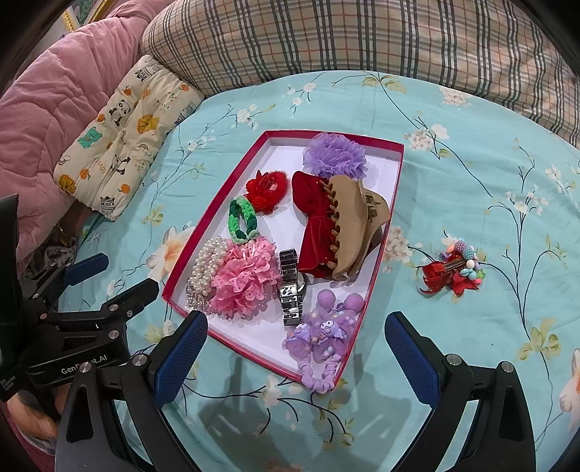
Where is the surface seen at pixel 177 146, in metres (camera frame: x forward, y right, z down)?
(0.423, -0.267, -0.235)

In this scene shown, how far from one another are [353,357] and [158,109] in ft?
2.184

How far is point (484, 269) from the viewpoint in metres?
0.172

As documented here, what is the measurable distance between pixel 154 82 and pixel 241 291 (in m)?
0.611

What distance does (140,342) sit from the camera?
0.688 feet

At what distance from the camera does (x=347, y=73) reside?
0.313 meters

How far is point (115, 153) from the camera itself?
0.388m

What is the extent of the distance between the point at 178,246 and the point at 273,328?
18.5 cm

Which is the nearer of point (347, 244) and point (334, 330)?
point (334, 330)

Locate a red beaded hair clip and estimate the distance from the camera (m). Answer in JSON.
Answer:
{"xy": [453, 267], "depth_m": 0.180}

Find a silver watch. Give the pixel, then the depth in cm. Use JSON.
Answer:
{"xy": [292, 287], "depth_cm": 20.3}

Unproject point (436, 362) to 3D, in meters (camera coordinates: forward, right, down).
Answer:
(0.062, 0.052, 0.041)

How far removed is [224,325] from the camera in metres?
0.220

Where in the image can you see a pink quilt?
(54, 109)

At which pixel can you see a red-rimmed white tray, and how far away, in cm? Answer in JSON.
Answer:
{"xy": [214, 214], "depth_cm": 27.9}

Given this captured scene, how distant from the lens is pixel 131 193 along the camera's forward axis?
0.425 m

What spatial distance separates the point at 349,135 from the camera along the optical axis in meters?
0.267

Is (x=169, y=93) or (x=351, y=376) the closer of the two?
(x=351, y=376)

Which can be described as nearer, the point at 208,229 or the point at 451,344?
the point at 451,344

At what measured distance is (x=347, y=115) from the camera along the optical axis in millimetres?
300

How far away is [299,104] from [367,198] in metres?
0.262
